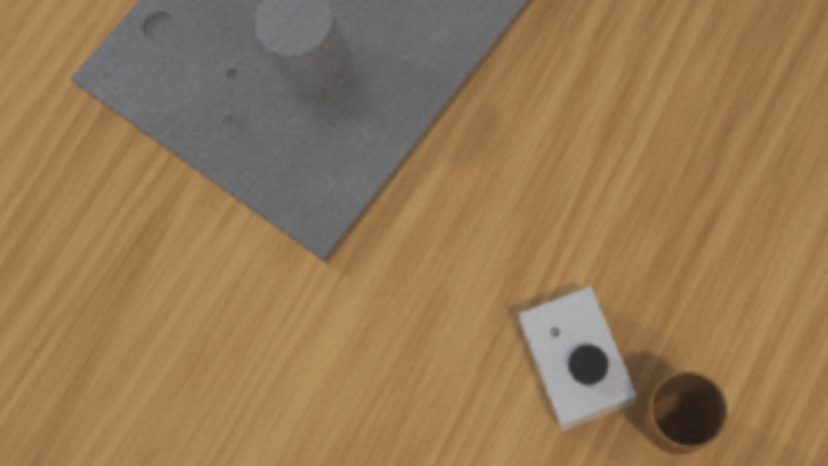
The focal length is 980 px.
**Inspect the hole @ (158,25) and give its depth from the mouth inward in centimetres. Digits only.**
0.4

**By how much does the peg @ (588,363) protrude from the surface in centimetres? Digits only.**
0.7

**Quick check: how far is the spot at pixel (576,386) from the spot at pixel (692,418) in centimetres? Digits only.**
6.5

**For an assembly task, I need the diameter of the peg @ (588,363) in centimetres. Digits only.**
2.0

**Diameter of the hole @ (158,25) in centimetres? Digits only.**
1.9

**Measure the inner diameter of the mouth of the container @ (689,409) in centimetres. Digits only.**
3.4

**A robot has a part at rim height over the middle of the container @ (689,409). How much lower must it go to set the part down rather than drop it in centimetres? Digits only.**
5.4

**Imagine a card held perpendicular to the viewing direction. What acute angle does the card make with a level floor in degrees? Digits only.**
20

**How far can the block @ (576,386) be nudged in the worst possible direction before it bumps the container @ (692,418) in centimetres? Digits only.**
0.7

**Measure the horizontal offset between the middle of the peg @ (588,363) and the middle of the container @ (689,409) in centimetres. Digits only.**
5.2

